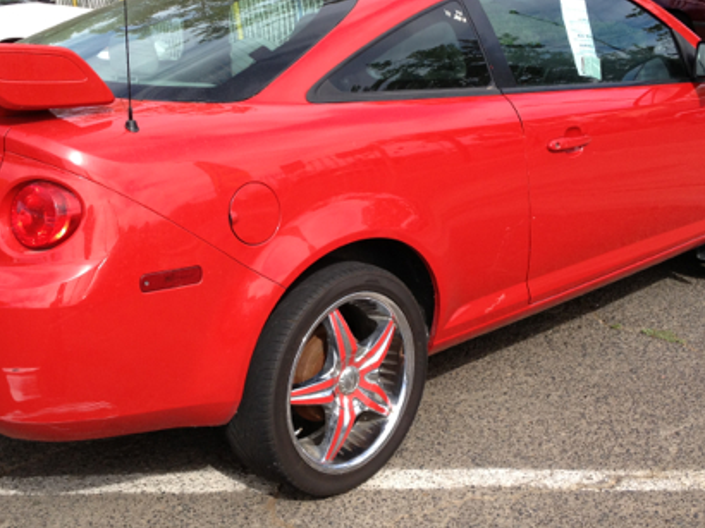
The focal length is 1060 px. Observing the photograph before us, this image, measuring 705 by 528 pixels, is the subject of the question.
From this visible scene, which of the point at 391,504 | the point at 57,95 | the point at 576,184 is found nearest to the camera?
the point at 57,95

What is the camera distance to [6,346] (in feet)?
8.69

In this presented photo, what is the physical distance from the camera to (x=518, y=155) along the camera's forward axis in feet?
12.0

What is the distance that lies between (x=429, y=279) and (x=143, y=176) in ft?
3.86

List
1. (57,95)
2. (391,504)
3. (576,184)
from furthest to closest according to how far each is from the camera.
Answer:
1. (576,184)
2. (391,504)
3. (57,95)

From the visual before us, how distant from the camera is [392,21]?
3443mm

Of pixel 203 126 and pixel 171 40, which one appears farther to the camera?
pixel 171 40

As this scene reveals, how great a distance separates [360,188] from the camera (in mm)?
3166

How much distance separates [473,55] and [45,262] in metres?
1.73

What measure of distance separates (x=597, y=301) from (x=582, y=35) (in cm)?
143

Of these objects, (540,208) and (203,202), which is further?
(540,208)

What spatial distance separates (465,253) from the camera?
355 centimetres

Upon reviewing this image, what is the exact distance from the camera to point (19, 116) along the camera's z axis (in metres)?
2.81

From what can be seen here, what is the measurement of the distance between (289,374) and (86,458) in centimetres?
94

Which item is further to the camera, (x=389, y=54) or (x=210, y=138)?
(x=389, y=54)

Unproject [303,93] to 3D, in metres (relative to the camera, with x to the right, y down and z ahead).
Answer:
(-0.15, -0.52, 3.18)

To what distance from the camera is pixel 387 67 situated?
3421 millimetres

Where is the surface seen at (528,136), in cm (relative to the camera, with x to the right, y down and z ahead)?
(61, -44, 369)

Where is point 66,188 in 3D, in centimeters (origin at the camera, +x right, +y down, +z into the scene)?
(-73, -19, 266)

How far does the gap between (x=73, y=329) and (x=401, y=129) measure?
124cm

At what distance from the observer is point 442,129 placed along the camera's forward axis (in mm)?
3433

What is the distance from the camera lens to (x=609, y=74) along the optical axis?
418 cm

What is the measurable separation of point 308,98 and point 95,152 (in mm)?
749
